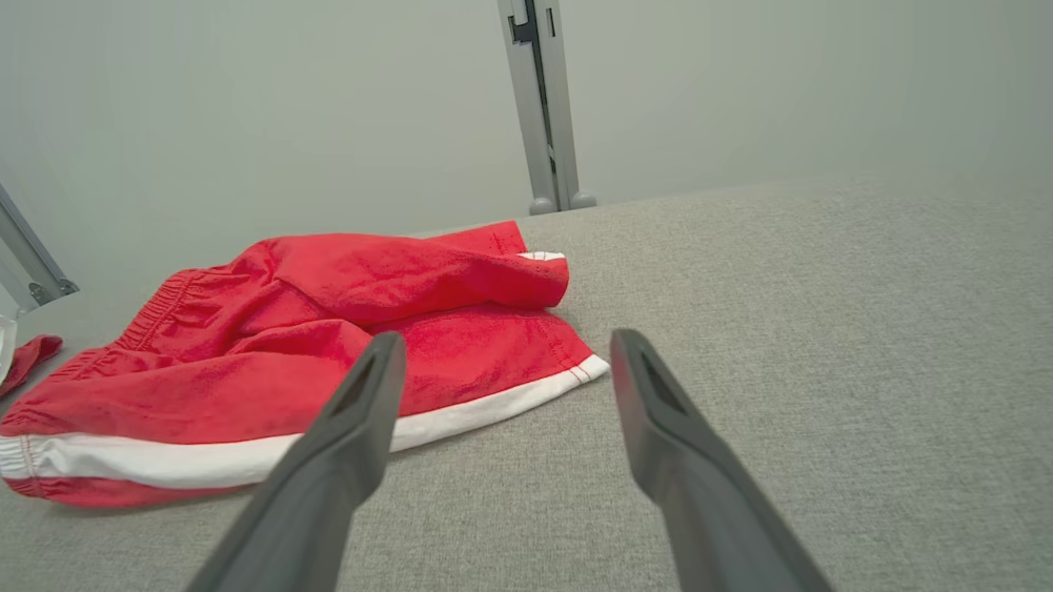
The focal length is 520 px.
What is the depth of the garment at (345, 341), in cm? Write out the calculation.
Actual size ≈ 30.1 cm
Edges: (1, 421), (564, 291)
Apparent size = √((564 − 1)² + (421 − 291)²) = 578 px
Depth = focal length × actual size ÷ apparent size = 520 × 30.1 ÷ 578 = 27.1 cm
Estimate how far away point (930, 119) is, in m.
0.698
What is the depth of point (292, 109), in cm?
81.4
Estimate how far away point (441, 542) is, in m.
0.216
